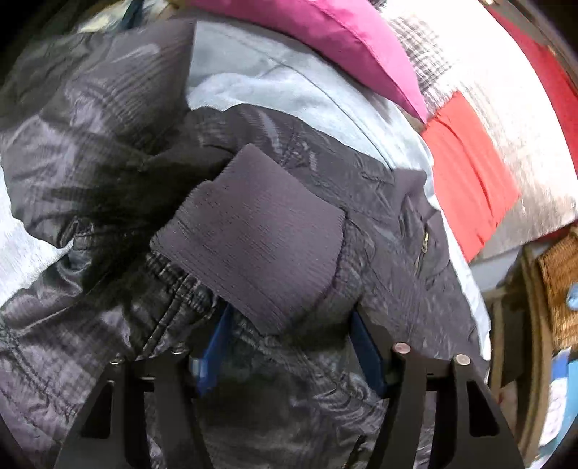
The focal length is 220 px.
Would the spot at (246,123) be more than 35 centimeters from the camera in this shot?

Nope.

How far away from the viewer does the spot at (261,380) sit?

0.111 meters.

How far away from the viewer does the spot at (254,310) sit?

0.097 meters.

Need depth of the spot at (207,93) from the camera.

0.178 meters.

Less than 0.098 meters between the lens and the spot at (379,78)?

Nope.

